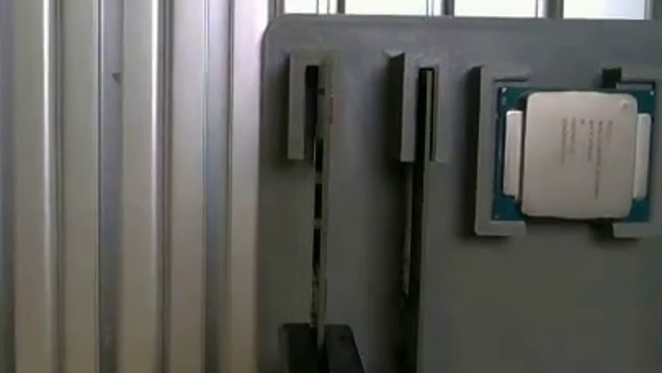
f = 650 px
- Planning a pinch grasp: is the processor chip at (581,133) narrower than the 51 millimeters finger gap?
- Yes
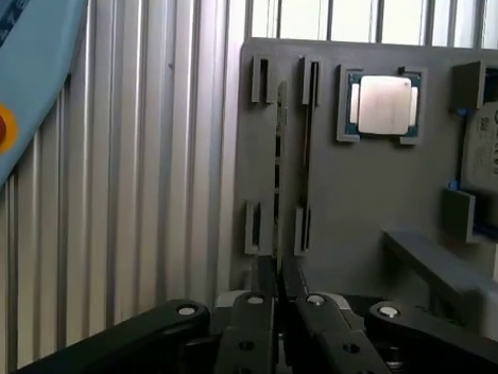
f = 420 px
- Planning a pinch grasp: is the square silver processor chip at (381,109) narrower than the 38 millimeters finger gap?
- No
